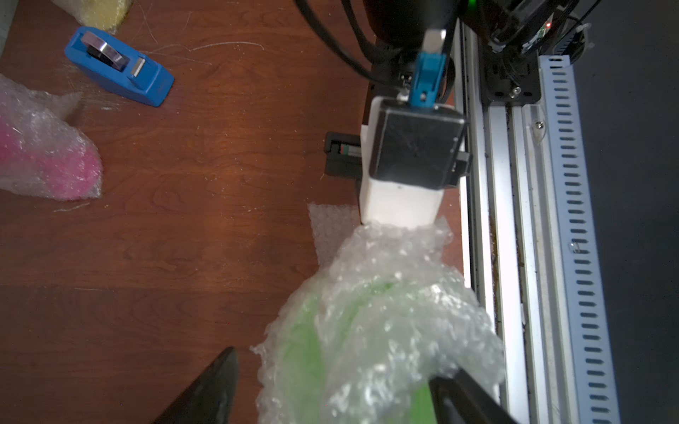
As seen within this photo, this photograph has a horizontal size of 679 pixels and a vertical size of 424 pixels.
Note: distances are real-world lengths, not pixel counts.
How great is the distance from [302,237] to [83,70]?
383 millimetres

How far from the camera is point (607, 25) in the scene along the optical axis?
0.322 m

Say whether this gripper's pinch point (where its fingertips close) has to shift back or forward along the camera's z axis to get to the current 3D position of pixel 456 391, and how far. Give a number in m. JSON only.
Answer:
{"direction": "back", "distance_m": 0.023}

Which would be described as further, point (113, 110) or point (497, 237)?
point (113, 110)

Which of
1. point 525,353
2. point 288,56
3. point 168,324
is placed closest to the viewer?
point 525,353

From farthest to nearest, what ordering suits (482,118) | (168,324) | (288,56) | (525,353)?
(288,56), (482,118), (168,324), (525,353)

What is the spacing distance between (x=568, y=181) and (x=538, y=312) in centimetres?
15.3

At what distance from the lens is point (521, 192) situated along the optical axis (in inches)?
11.49

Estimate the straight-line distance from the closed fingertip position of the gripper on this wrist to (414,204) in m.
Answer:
0.064

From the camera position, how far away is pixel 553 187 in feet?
0.951

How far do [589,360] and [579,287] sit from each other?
7.1cm

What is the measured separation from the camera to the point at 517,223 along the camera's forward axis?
29.1cm

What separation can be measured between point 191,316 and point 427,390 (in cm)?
29.9

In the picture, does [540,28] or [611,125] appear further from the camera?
[611,125]

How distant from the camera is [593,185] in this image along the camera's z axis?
0.287 m

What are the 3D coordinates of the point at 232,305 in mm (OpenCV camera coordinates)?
(-124, 100, 290)

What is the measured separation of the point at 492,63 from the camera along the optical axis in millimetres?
315

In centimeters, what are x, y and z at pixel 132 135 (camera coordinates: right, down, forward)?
(-29.0, -11.1, 34.1)

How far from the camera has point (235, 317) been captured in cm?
28.7

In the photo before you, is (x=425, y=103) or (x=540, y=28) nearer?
(x=425, y=103)

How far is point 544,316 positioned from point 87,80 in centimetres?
69.0

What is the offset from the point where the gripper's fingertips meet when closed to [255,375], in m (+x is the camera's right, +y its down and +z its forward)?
(-0.092, 0.120, 0.179)

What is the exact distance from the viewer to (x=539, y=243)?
10.98 inches

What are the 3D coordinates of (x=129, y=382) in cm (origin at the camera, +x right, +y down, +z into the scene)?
(-24.5, 18.4, 28.3)

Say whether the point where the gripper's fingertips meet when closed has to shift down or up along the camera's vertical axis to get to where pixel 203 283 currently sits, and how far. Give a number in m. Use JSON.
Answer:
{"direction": "down", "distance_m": 0.026}

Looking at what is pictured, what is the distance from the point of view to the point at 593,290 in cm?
26.8

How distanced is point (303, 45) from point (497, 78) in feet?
0.877
